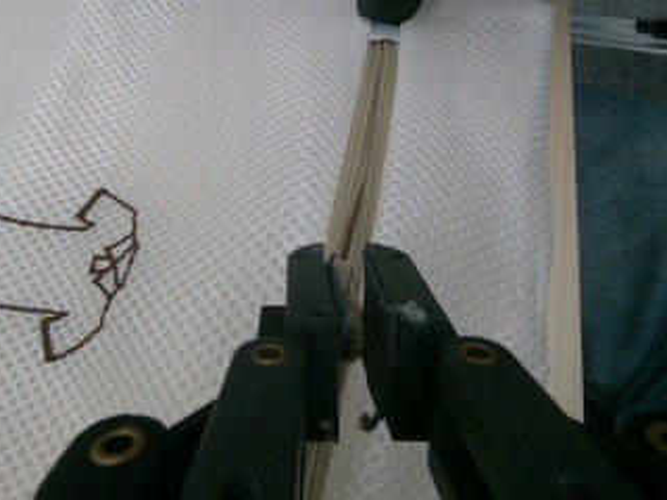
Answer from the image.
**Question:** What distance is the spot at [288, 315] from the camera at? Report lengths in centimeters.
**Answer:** ~7.8 centimeters

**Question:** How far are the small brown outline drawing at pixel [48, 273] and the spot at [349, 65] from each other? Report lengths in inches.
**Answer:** ~5.6 inches

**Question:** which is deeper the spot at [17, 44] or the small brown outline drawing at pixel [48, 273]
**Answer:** the spot at [17, 44]

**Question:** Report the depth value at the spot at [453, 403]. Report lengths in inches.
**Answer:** ~2.6 inches

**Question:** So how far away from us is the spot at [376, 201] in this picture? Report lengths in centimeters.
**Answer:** ~16.2 centimeters

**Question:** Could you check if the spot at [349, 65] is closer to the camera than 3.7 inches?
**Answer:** no

